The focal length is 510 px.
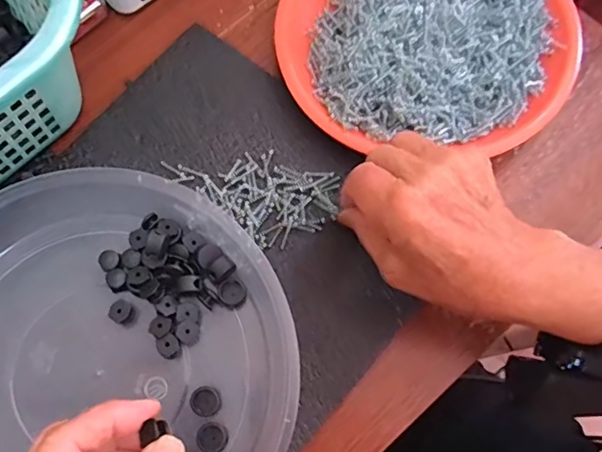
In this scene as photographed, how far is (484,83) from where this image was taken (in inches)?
14.01

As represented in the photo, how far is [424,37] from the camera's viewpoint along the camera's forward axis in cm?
34.9

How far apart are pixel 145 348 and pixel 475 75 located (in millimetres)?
275

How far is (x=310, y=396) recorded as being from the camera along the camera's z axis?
0.295 meters

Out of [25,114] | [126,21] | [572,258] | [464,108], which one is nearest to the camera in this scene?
[572,258]

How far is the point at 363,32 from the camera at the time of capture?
1.177 feet

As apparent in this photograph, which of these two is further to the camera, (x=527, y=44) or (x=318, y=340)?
(x=527, y=44)

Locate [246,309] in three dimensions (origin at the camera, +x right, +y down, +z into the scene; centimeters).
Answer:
(-3.5, 5.3, 31.0)

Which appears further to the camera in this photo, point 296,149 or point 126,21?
point 126,21

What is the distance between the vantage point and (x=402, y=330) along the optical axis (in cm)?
31.4

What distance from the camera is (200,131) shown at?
0.354 metres

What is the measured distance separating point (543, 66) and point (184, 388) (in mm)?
310

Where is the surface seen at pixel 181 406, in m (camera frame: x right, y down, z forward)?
(-0.071, 0.108, 0.286)

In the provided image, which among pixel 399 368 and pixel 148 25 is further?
pixel 148 25

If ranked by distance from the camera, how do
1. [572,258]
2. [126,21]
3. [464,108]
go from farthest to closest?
1. [126,21]
2. [464,108]
3. [572,258]

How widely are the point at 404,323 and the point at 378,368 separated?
0.033 m

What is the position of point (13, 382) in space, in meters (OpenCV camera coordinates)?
(-0.174, 0.094, 0.282)

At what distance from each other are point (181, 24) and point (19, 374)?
279mm

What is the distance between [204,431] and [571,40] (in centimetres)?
34.2

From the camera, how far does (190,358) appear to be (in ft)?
0.986

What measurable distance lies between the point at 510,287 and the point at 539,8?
21.6 cm

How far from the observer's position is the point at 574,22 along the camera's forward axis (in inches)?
14.77

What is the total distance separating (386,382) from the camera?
0.303 metres
